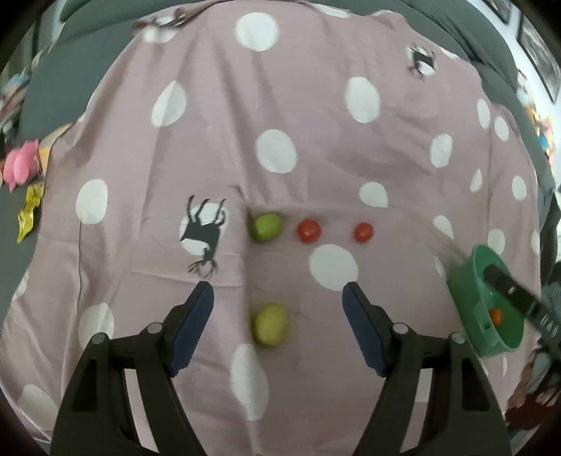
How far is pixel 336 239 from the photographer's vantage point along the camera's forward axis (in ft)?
0.991

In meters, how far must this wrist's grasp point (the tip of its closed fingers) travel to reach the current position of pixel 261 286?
0.109

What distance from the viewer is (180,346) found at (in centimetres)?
6.7

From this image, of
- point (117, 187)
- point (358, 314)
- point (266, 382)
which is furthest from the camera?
point (117, 187)

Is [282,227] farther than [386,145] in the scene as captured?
No

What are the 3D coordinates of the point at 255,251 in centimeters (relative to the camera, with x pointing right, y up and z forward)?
(-3.2, -2.7, 26.2)

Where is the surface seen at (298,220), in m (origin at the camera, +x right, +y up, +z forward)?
(0.024, 0.013, 0.293)

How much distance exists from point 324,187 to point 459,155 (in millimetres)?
323

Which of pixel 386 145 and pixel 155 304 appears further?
pixel 386 145

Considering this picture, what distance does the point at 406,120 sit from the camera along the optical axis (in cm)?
28.1

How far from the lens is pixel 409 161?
0.330m

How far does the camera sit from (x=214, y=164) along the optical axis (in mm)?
269

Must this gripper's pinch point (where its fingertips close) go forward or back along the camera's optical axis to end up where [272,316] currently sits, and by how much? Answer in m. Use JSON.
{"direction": "forward", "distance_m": 0.053}

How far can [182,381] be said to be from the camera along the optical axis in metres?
0.146

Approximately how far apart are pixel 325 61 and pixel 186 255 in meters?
0.329

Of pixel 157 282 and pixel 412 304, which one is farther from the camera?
pixel 412 304

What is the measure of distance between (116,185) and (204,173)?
136mm

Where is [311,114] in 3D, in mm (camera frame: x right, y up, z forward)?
(46, 173, 289)

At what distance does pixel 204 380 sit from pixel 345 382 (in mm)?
139

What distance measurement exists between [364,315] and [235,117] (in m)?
0.272

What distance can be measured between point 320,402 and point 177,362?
16.7cm

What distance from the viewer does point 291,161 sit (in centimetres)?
31.2

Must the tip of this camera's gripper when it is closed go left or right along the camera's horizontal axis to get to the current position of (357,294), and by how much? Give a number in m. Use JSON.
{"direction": "right", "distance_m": 0.037}

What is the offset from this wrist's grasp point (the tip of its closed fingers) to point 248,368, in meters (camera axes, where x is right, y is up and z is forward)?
(-0.027, -0.079, 0.018)

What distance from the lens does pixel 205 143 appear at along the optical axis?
0.858 ft

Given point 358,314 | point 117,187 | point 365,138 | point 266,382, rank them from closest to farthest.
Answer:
point 358,314, point 266,382, point 117,187, point 365,138

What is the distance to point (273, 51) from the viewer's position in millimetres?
232
